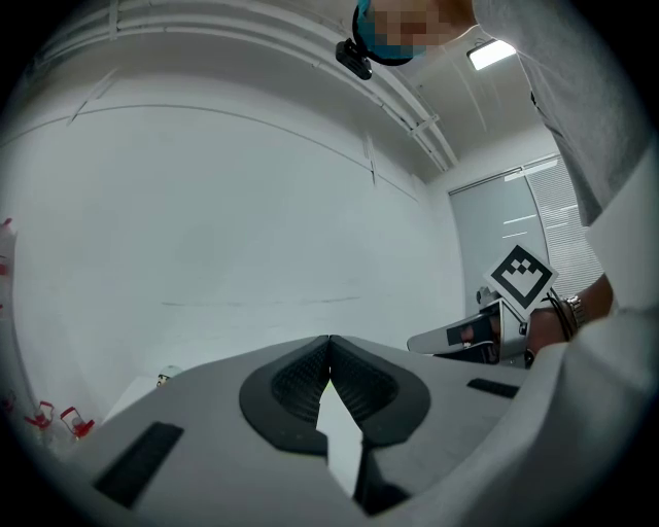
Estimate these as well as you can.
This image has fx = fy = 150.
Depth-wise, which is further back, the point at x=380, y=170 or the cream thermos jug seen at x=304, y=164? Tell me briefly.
There isn't a cream thermos jug in this view.

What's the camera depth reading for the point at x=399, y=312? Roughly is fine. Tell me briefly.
Along the camera's viewing axis, the point at x=399, y=312 is 115 centimeters out.

